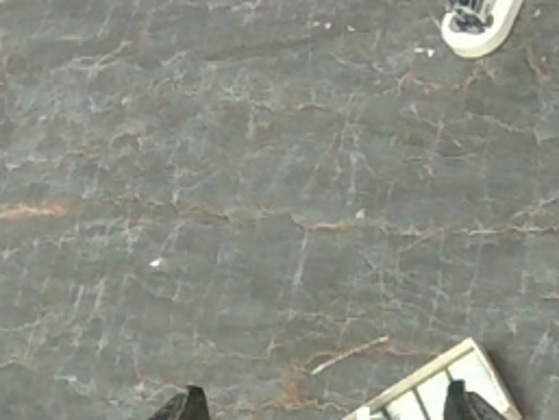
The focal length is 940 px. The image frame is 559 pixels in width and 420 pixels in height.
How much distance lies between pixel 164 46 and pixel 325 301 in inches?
7.61

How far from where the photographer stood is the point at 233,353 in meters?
0.379

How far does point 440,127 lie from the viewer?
37.2cm

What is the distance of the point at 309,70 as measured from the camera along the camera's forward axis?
42.8 centimetres

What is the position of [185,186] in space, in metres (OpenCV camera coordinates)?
(-0.042, -0.010, 0.440)

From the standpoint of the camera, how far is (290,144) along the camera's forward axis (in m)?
0.415

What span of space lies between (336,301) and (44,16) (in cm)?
30.7

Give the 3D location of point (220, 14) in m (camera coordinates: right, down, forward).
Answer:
(-0.028, -0.096, 0.483)

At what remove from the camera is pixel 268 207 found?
0.405 m

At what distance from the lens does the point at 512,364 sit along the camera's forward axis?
30.8cm

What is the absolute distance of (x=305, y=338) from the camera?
0.362 m

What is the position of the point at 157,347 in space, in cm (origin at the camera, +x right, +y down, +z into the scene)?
(-5.2, 6.0, 40.5)

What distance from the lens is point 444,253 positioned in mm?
344

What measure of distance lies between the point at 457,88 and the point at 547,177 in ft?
0.199

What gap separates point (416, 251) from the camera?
0.352 meters

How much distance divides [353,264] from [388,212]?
2.4 centimetres
